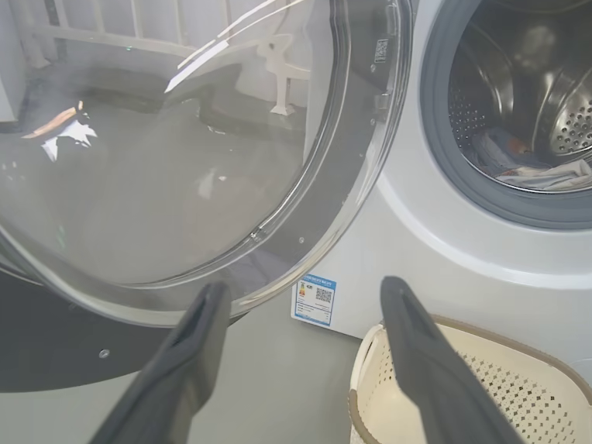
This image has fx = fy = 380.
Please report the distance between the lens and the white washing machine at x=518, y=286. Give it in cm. 46.5cm
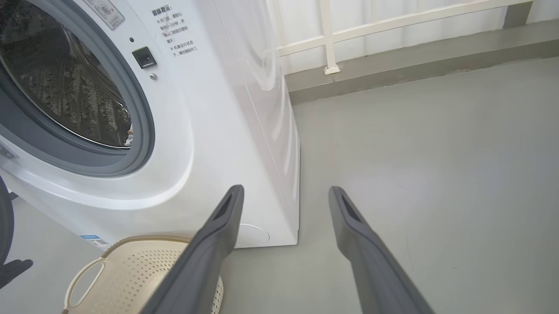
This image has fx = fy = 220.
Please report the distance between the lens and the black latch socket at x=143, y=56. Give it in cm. 24.6cm
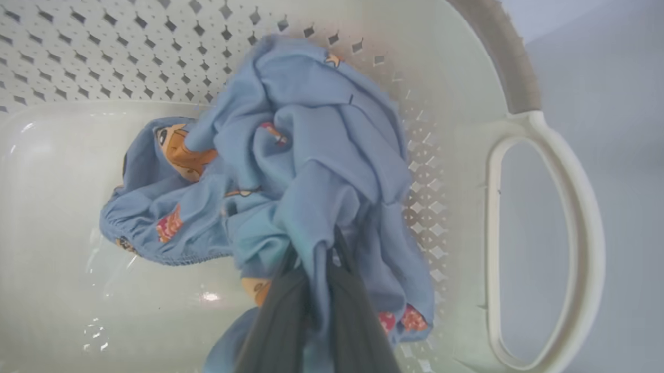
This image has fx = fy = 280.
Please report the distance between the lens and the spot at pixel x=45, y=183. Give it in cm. 16.7cm
